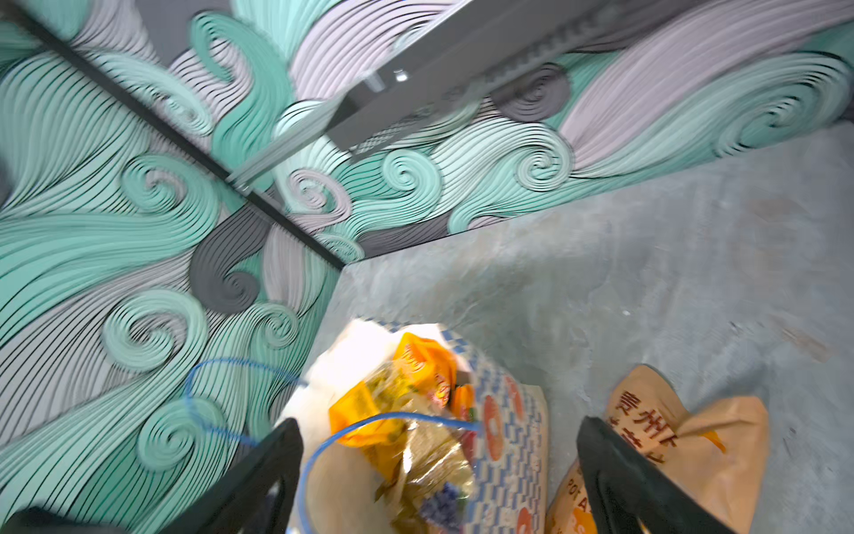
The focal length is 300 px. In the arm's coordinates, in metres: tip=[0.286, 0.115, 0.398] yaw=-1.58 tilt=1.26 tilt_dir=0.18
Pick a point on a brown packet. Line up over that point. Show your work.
Brown packet: at (707, 449)
Going straight down, the gripper lands at: (612, 519)
Error right in the image: about 0.111 m
Error up in the image: about 0.042 m
Image right, in the arm's axes = (cos(yaw), sin(yaw)) = (cos(-1.58), sin(-1.58)) = (-0.009, -1.000)
Image up, in the arm's axes = (-sin(yaw), cos(yaw)) = (1.000, -0.009)
Move = error right * image right + error up * image up = 0.111 * (-0.009, -1.000) + 0.042 * (1.000, -0.009) = (0.041, -0.111) m
Goal = tip + move = (0.286, 0.115) + (0.041, -0.111) = (0.327, 0.004) m
Length of the move = sqrt(0.041^2 + (-0.111)^2) = 0.118 m
Lined up before moving (within 0.02 m)? 0.118 >= 0.02, so no
